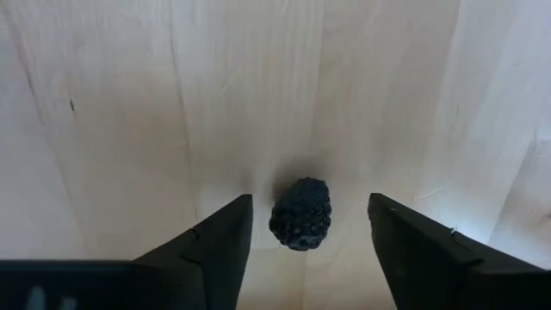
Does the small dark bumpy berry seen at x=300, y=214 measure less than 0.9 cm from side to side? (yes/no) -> no
